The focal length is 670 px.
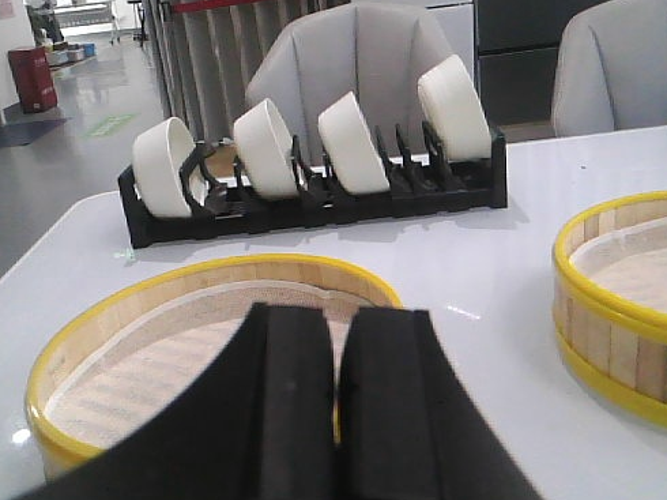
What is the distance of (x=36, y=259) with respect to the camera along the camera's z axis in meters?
0.728

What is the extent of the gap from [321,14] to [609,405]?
1.307m

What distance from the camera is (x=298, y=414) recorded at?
8.8 centimetres

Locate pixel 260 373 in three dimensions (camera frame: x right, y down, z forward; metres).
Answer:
(-0.010, 0.017, 0.095)

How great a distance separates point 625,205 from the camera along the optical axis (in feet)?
1.692

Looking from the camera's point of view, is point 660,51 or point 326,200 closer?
point 326,200

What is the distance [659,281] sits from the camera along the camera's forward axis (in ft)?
1.541

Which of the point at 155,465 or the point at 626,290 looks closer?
the point at 155,465

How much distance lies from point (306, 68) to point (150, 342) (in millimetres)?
1146

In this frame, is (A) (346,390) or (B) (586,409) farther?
(B) (586,409)

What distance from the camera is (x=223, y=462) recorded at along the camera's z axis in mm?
75

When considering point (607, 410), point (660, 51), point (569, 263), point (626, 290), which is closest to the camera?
point (607, 410)

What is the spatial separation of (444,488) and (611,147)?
86.5 centimetres

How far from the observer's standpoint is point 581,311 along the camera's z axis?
1.342 ft

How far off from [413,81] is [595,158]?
70.5 cm

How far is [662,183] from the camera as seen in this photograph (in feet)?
2.365

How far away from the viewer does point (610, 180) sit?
0.747 metres

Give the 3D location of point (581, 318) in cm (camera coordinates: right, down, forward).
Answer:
(15.1, 4.1, 41.2)

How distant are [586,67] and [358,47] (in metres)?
0.631

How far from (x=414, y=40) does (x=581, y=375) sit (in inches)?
45.72

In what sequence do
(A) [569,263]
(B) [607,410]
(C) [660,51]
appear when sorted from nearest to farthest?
(B) [607,410]
(A) [569,263]
(C) [660,51]

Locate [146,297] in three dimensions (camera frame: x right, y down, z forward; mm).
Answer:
(-134, 34, 485)

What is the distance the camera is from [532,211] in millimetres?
692
